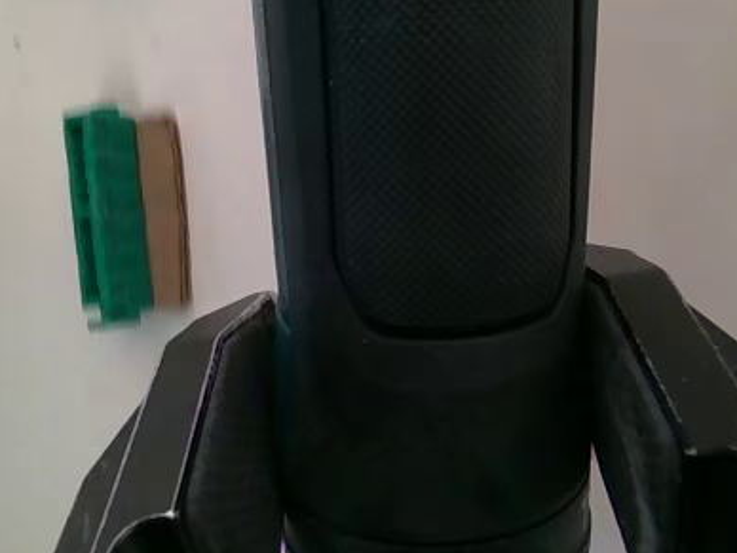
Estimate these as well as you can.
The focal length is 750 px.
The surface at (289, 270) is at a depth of 3.0 inches.
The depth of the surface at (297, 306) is 3.0 inches.
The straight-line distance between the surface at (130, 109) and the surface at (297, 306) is 4.7 inches.
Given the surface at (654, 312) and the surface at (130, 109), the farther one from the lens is the surface at (130, 109).
